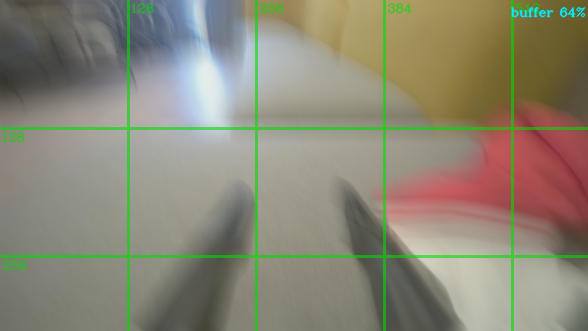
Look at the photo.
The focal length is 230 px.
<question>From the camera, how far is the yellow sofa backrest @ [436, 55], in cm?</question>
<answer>64.3 cm</answer>
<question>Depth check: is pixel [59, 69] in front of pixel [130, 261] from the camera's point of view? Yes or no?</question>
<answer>No</answer>
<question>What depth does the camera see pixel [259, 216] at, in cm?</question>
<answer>21.8 cm</answer>
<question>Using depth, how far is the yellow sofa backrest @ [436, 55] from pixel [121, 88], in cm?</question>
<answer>201.5 cm</answer>
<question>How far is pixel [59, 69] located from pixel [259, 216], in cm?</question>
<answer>301.6 cm</answer>
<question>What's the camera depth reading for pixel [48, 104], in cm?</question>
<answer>136.7 cm</answer>
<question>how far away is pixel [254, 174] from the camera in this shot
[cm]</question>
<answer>27.0 cm</answer>
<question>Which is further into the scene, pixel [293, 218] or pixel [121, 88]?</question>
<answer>Pixel [121, 88]</answer>
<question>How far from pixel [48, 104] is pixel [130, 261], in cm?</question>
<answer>195.9 cm</answer>
